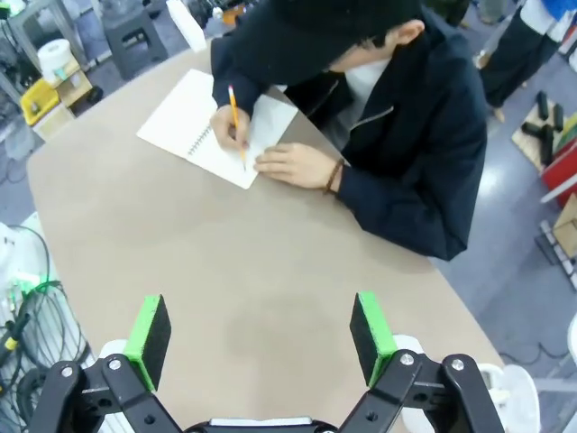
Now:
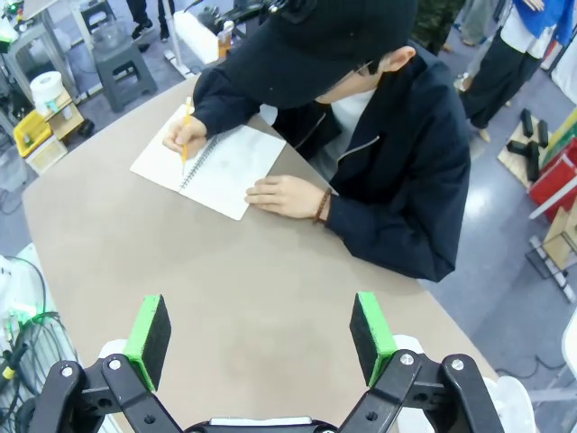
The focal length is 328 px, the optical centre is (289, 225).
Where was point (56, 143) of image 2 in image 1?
[64, 111]
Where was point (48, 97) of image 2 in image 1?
[56, 65]
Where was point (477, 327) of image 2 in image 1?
[484, 308]
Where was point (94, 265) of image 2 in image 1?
[98, 233]
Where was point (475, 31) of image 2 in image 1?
[493, 9]
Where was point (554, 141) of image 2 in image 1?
[570, 126]
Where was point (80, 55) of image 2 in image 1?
[90, 23]
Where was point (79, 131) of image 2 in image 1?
[88, 98]
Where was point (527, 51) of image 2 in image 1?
[547, 34]
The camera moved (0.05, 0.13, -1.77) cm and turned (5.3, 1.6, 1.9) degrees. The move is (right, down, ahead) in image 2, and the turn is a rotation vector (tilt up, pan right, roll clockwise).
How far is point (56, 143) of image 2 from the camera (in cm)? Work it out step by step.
Same point in image 1: (64, 111)
Lens distortion: too large to triangulate
Estimated depth ~ 148.0 cm
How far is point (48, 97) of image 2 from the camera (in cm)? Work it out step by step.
Same point in image 1: (56, 65)
Lens distortion: too large to triangulate
Estimated depth ~ 129.3 cm
